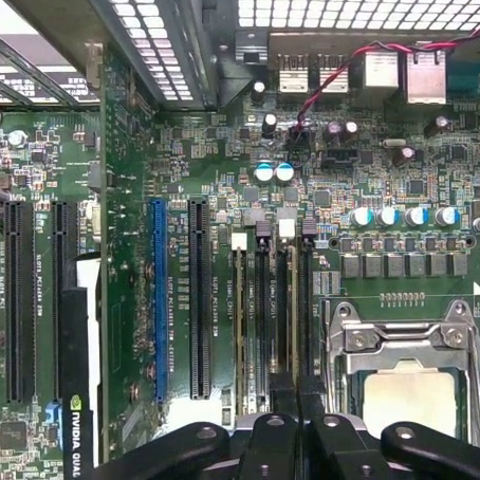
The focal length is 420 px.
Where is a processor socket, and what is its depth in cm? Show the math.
Pixel: (409, 380)
Edges: (363, 399), (454, 398)
Size in the image = √((454 - 363)² + (399 - 398)²) = 91 px
Physical size ≈ 4.3 cm
Depth = focal length · physical size / size in the image = 420 · 4.3 / 91 = 19.8 cm
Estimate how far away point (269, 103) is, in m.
0.198
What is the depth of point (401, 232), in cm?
20.0
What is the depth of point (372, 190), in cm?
20.0
